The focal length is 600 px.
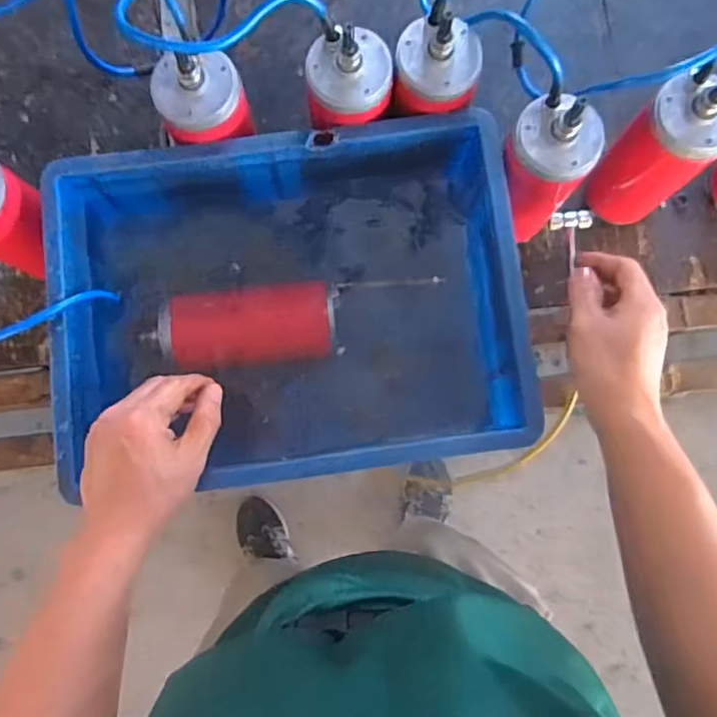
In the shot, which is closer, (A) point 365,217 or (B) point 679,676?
(B) point 679,676

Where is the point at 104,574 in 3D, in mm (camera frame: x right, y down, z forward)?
(-170, 144, 403)

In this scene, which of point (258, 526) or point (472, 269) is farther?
point (258, 526)

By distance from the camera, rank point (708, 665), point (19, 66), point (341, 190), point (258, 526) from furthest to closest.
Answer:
point (258, 526), point (19, 66), point (341, 190), point (708, 665)

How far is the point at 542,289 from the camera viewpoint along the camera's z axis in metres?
0.652

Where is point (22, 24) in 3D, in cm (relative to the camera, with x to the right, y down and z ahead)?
(-38.2, -37.9, 67.9)

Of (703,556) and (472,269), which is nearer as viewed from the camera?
(703,556)

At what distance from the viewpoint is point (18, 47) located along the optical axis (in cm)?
68.1

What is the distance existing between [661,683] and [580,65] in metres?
0.620

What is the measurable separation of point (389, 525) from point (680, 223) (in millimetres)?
899

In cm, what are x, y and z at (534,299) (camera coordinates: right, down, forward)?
(19.0, -6.4, 65.4)

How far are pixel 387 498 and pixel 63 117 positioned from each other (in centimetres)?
96.9

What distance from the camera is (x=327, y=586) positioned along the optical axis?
18.75 inches

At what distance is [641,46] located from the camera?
2.237 feet

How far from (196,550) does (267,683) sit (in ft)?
3.542

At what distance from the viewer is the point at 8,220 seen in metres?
0.513

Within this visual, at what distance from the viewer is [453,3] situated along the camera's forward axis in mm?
691

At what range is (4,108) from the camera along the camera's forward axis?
68.1 centimetres

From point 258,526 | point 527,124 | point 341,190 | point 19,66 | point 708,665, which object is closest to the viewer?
point 708,665

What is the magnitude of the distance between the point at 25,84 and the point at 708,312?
80.2cm

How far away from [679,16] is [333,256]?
1.595ft

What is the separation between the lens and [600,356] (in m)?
0.452

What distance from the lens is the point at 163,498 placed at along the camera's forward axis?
437mm
